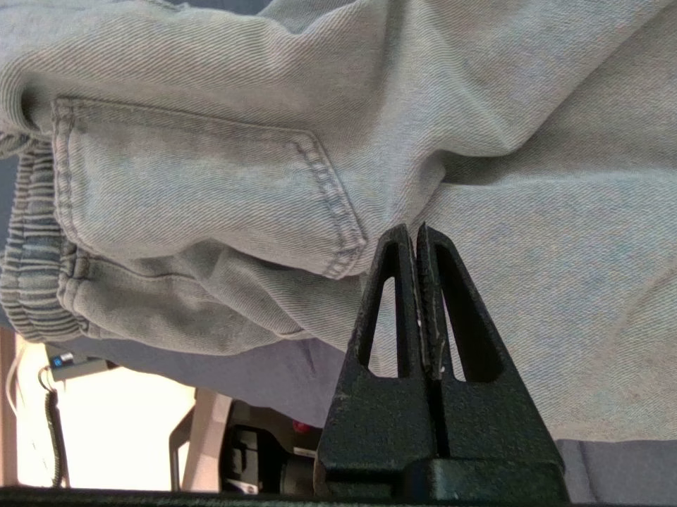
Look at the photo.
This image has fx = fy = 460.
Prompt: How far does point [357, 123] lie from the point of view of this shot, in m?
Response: 0.226 m

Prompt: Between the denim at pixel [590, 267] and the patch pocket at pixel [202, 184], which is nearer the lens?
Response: The denim

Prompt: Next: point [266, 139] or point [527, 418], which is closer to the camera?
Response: Point [527, 418]

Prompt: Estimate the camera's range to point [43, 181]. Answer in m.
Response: 0.294 m

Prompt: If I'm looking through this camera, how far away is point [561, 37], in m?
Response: 0.191 m

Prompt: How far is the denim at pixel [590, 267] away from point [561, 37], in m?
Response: 0.102 m

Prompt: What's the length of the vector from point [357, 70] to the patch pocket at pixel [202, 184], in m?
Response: 0.093 m

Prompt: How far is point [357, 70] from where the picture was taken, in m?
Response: 0.212 m

